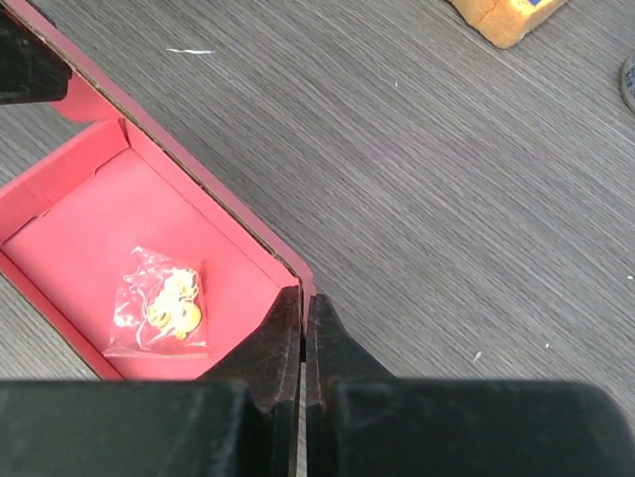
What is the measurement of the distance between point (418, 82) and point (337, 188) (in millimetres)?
78

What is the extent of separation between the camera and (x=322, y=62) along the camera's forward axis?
0.852 feet

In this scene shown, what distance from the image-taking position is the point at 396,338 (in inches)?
8.68

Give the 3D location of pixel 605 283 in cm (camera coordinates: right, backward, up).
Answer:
(14.2, -23.5, -2.2)

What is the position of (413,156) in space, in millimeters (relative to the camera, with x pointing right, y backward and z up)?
(50, -247, 42)

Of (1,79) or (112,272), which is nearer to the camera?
(1,79)

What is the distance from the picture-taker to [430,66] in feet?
0.864

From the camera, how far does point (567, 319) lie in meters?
0.228

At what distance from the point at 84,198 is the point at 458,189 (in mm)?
183

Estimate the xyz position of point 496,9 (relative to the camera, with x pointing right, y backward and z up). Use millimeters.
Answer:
(93, -248, 119)

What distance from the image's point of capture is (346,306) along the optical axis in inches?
8.79

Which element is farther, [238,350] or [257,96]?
[257,96]

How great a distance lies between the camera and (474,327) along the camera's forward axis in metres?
0.224

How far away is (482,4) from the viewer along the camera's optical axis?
25.3 cm

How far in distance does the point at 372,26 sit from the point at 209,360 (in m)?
0.199

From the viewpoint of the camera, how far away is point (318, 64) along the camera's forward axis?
0.851ft

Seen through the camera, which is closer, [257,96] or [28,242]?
[28,242]

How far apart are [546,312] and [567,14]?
0.179 m

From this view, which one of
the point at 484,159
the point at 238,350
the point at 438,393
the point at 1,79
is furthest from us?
the point at 484,159

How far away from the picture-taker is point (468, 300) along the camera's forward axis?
22.8 cm

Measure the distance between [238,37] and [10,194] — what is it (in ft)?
0.461

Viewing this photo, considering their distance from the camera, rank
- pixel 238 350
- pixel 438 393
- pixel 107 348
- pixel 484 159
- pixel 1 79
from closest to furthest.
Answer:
pixel 438 393
pixel 238 350
pixel 1 79
pixel 107 348
pixel 484 159
